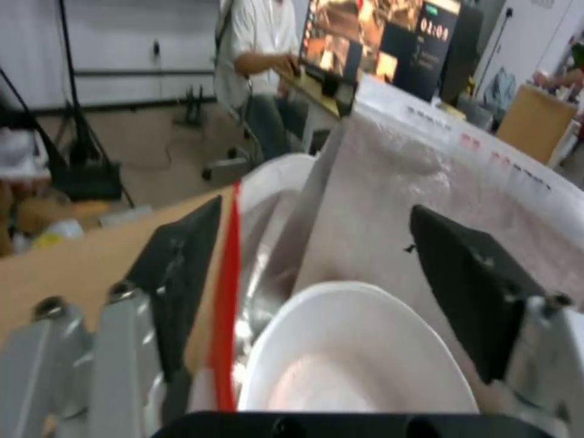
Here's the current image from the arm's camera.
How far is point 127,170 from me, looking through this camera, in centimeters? 202.9 centimeters
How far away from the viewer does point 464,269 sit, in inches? 4.0 inches
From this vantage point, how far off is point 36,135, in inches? 63.6 inches
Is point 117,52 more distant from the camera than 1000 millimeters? yep
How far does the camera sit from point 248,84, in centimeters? 176.3 centimeters
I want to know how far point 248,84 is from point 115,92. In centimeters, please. 133.7 centimeters
